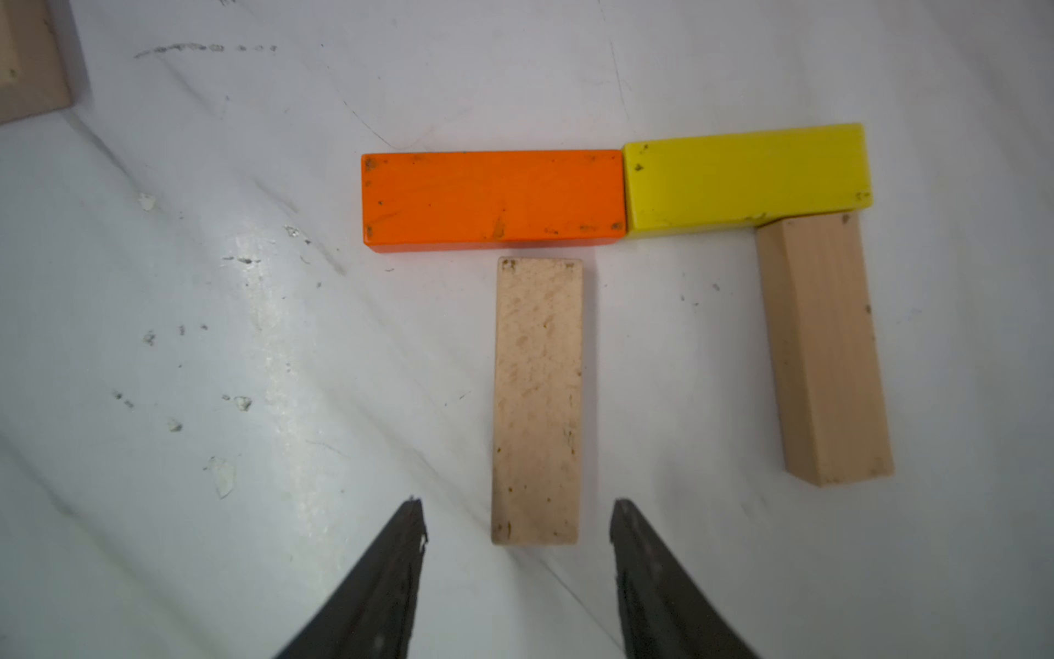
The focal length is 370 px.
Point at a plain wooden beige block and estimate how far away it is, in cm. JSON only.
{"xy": [539, 284], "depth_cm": 12.5}
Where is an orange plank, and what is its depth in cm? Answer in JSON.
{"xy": [481, 200], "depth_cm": 12.5}
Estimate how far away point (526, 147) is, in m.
0.140
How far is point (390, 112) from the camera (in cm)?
13.7
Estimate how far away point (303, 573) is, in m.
0.129
